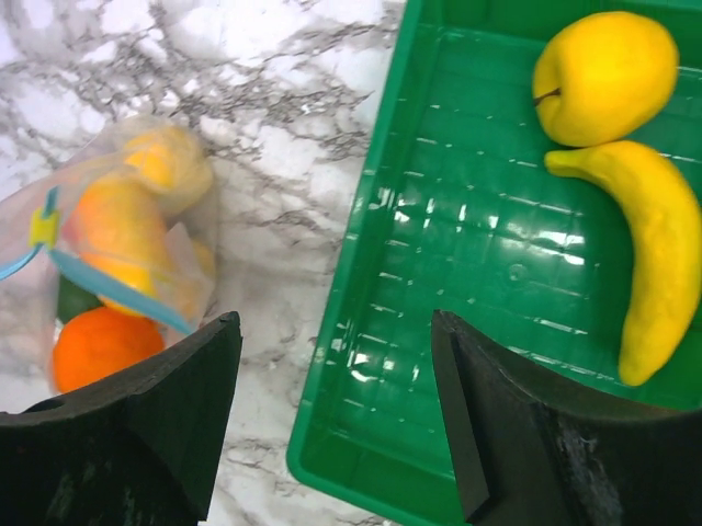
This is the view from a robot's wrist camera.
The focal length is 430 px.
Question: An arm moving in from the image's right side grabs the first object it reaches horizontally. Which is it, the orange oblong fruit @ [103, 340] or the banana?
Answer: the banana

Question: If detections are sorted by top-left-origin y in ascending order, which comes first, the orange oblong fruit @ [103, 340] or the banana?
Answer: the banana

Question: To back off from the banana, should the gripper head left or right in the camera's view?
Answer: left

Question: Does the orange oblong fruit @ [103, 340] come after or before the image centre in a right-to-left scan?
Answer: after

